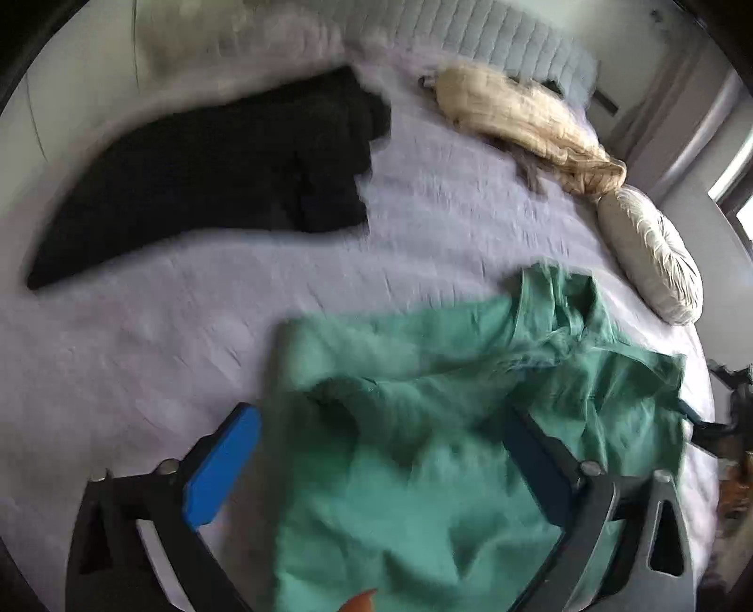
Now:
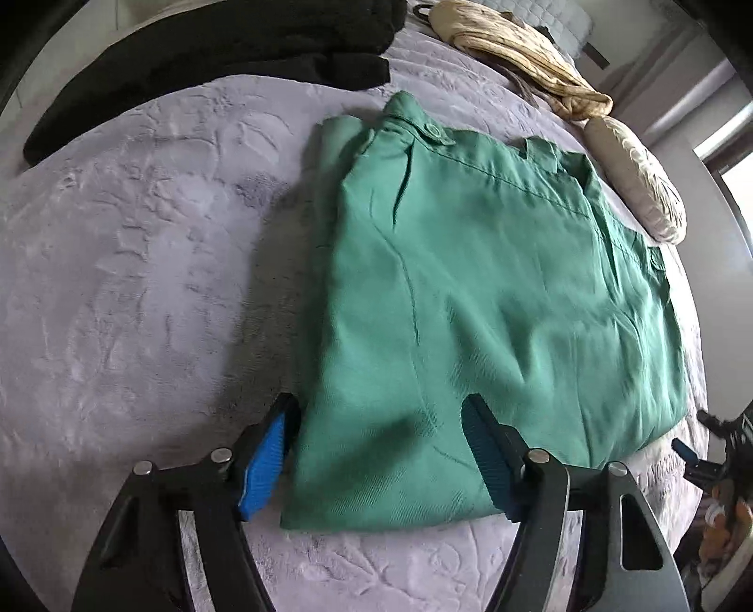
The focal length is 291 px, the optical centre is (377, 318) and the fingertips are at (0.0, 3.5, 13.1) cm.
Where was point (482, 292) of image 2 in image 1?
[433, 521]
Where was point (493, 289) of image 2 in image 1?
[445, 513]
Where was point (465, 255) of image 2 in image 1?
[418, 490]
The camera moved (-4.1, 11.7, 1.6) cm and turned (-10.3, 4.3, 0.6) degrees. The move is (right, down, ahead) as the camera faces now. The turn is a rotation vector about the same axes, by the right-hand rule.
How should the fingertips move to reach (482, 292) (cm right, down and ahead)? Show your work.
Same point in image 1: (433, 521)
Lens distortion: too large to triangulate
Estimated depth ≈ 16.8 cm
Right of the camera ≈ 6.3 cm
Down from the camera ≈ -1.6 cm
Offset = (right, down, depth) - fingertips = (6.3, -1.6, 16.8) - (0.0, 3.5, 13.1) = (6.3, -5.1, 3.7) cm
Between the fingers? no
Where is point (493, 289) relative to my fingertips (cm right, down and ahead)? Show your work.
Same point in image 1: (445, 513)
Lens distortion: too large to triangulate
Estimated depth ≈ 17.3 cm
Right of the camera ≈ 7.3 cm
Down from the camera ≈ -1.9 cm
Offset = (right, down, depth) - fingertips = (7.3, -1.9, 17.3) - (0.0, 3.5, 13.1) = (7.3, -5.4, 4.2) cm
Between the fingers? no
